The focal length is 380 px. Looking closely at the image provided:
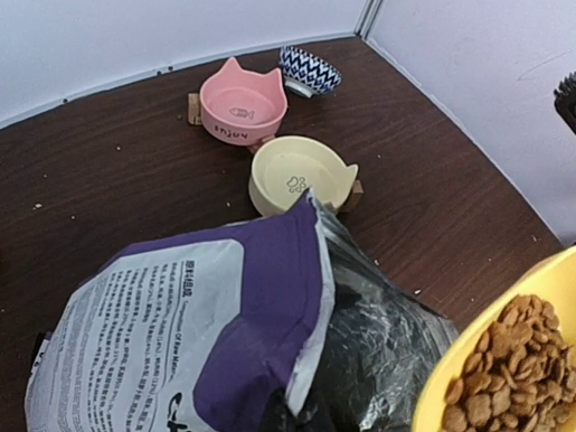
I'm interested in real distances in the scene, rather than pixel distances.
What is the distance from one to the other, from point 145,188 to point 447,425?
0.448 metres

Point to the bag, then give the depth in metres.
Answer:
[181, 346], 0.146 metres

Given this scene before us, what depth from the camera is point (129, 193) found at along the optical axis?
45.2 centimetres

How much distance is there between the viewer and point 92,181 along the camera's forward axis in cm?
44.6

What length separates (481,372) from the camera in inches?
3.65

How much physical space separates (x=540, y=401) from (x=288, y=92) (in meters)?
0.610

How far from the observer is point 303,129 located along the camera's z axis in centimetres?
58.7

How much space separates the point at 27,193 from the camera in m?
0.412

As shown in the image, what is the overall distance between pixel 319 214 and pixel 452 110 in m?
0.736

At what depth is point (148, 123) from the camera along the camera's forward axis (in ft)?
1.710

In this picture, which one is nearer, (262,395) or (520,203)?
(262,395)

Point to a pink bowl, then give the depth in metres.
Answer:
(243, 111), 0.543 metres

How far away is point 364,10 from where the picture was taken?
80.8 centimetres

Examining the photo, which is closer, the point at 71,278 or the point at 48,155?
the point at 71,278

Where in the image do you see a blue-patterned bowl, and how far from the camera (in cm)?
[310,68], 55.3 cm

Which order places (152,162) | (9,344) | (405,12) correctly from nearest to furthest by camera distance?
(9,344) → (152,162) → (405,12)

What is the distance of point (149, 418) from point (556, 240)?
746 millimetres

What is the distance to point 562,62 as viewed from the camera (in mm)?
524

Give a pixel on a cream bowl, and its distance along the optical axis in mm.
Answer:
(302,172), 499 mm

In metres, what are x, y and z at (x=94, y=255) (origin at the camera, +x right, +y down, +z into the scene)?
(-0.224, 0.046, 0.395)

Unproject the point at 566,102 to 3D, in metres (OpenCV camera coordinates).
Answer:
(0.181, -0.073, 0.192)
